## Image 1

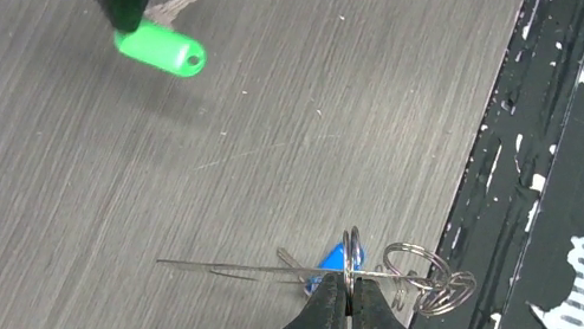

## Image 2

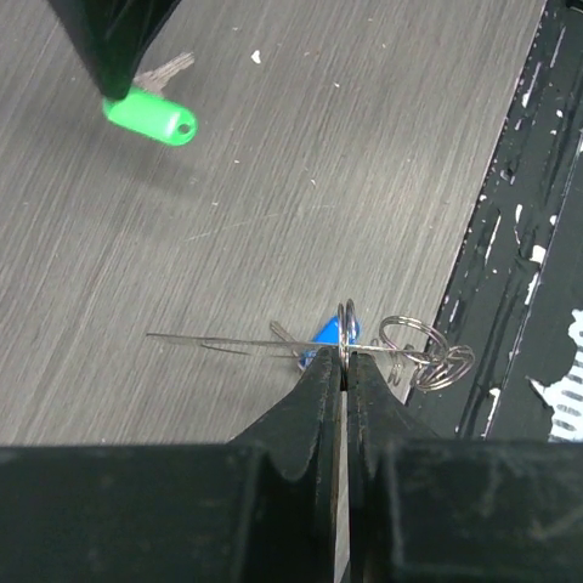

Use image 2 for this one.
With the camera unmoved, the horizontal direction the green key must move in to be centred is right.
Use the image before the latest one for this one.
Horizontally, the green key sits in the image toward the left.
